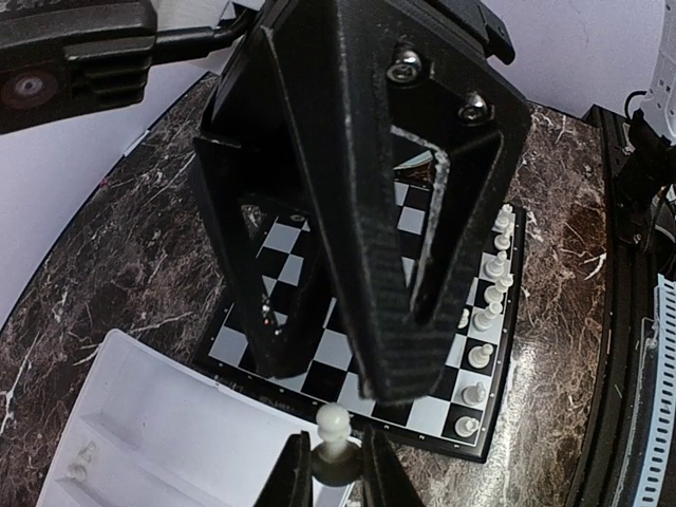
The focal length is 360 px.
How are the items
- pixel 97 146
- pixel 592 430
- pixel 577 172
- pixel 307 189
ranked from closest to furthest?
1. pixel 307 189
2. pixel 592 430
3. pixel 577 172
4. pixel 97 146

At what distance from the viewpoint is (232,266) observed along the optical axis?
0.361 ft

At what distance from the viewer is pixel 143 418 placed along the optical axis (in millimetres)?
304

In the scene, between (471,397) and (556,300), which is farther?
(556,300)

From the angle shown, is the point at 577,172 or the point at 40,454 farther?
the point at 577,172

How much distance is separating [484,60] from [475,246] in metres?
0.043

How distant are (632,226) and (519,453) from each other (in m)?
0.327

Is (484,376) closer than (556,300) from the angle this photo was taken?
Yes

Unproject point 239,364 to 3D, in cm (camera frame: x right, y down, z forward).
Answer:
(-8.3, 10.1, 31.8)

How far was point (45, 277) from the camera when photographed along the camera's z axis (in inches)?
16.02

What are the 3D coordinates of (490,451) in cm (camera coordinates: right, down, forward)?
(14.5, 17.6, 27.1)

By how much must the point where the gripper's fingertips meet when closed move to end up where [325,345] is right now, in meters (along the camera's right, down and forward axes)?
(-0.005, 0.028, 0.229)

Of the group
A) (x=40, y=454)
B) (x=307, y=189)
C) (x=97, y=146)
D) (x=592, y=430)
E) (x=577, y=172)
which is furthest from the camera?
(x=97, y=146)

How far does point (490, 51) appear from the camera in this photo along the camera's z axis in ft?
0.268

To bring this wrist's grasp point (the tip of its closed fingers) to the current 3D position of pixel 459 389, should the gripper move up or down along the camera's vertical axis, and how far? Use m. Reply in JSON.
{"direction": "down", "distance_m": 0.063}

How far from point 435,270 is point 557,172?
18.49 inches

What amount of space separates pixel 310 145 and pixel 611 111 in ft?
2.357

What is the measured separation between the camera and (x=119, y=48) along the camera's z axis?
0.204 ft

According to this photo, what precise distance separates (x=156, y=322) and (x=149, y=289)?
44 mm

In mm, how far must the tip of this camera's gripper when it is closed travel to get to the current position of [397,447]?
230

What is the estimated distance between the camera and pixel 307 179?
2.50 inches

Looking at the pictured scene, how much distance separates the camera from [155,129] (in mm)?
540

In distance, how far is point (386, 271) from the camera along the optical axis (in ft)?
0.200

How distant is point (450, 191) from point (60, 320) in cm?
48.1

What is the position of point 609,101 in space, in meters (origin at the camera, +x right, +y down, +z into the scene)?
(0.510, -0.278, 0.480)

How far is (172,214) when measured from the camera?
43.7cm

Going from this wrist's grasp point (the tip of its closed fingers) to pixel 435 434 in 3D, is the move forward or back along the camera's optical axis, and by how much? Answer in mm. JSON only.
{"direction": "forward", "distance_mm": 179}
